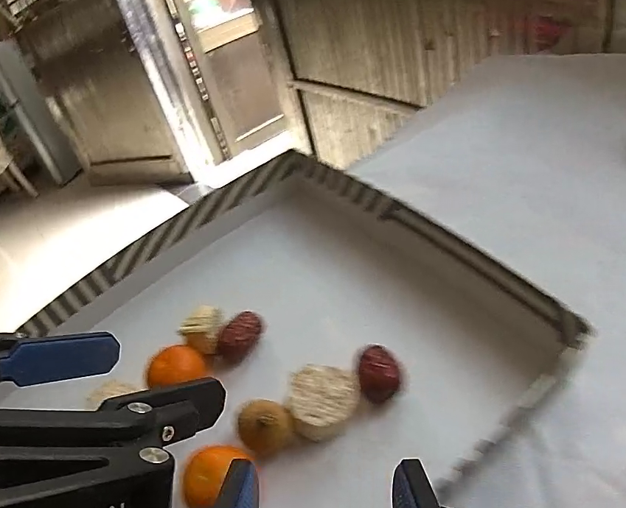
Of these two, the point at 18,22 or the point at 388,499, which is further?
the point at 18,22

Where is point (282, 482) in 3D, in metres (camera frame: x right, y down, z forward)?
(-0.013, 0.095, 0.172)

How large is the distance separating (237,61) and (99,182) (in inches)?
40.26

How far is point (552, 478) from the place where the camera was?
0.491 feet

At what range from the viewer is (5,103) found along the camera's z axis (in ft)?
6.798

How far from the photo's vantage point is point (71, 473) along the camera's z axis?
8.0cm

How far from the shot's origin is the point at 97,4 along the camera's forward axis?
1.451 m

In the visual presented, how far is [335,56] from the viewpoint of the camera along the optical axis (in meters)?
0.934

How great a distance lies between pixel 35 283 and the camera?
1.768 meters

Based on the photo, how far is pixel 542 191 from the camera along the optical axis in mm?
283

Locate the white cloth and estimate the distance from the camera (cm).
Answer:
(573, 249), 24.0 cm

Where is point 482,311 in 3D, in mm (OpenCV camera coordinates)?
(83, 26, 212)

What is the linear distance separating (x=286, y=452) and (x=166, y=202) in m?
1.892

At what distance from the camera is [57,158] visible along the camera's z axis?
7.655 feet

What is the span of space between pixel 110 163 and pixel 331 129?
1.502 metres

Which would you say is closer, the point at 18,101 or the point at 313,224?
the point at 313,224

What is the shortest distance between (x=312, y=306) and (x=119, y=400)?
0.454 feet

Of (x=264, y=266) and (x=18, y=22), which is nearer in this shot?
(x=264, y=266)
